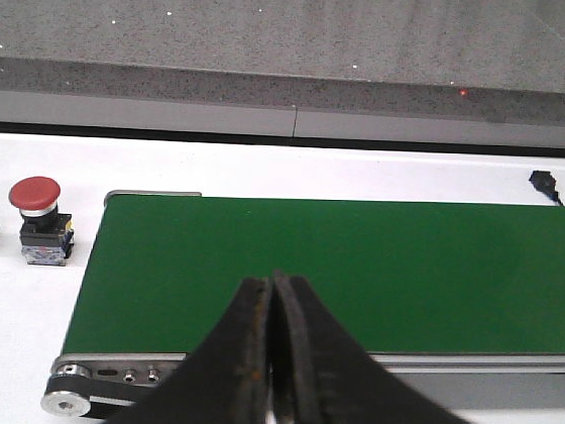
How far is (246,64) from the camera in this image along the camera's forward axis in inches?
21.77

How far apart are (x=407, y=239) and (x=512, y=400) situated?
0.139 metres

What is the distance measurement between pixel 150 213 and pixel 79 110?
24.3cm

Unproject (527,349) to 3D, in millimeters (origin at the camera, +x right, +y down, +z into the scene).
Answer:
(162, 91, 339)

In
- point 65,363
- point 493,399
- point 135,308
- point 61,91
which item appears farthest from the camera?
point 61,91

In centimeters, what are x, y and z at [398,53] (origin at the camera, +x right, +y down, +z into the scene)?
(14.3, -19.8, 61.6)

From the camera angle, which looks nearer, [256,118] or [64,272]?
[64,272]

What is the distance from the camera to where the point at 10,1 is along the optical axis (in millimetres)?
624

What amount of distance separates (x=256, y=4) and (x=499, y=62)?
0.335 m

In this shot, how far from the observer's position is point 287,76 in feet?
1.785

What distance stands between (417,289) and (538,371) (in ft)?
0.303

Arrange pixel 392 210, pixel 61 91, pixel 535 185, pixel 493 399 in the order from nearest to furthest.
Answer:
pixel 493 399
pixel 392 210
pixel 61 91
pixel 535 185

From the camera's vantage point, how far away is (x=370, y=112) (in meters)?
0.586

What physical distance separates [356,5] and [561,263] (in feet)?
1.621

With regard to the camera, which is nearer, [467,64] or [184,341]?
[184,341]

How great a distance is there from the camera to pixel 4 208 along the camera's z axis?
19.09 inches

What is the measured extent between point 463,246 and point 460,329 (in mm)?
84

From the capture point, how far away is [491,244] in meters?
0.411

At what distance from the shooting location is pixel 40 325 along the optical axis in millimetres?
393

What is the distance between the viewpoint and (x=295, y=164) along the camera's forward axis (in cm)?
58.5

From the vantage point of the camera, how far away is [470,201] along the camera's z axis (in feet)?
1.851

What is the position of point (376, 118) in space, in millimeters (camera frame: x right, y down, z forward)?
(114, -113, 597)

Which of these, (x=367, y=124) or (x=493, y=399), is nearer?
(x=493, y=399)
